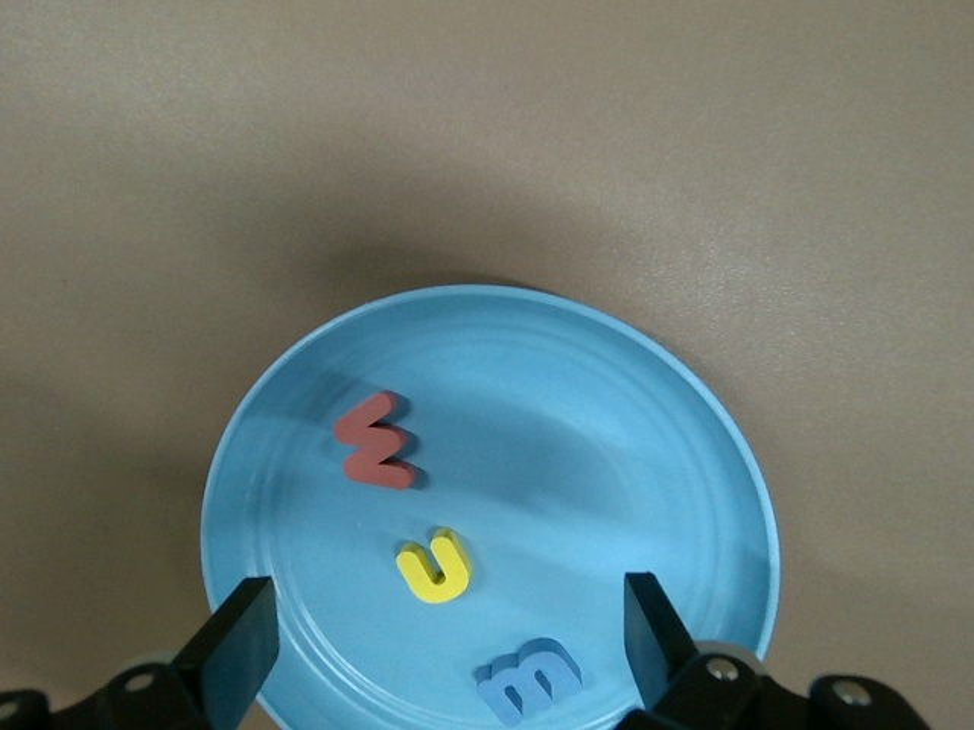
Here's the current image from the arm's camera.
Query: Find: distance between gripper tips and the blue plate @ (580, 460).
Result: 0.067 metres.
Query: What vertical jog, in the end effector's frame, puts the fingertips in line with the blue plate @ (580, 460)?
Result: 0.022 metres up.
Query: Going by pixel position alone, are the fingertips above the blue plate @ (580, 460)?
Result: No.
